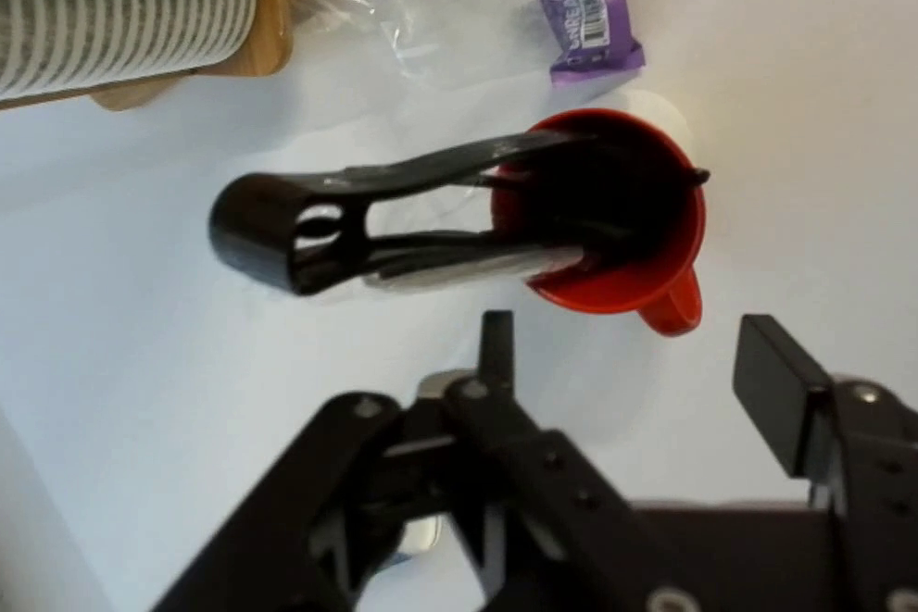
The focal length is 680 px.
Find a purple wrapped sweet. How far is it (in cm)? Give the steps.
Pixel: (589, 23)
Endpoints: (546, 20), (627, 1)
Apparent size = √((627 - 546)² + (20 - 1)²) = 83 px
Physical size ≈ 4.0 cm
Distance = focal length × physical size / apparent size = 680 × 4.0 / 83 = 32.8 cm
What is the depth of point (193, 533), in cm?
61.9
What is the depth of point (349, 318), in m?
0.471
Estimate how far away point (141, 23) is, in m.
0.295
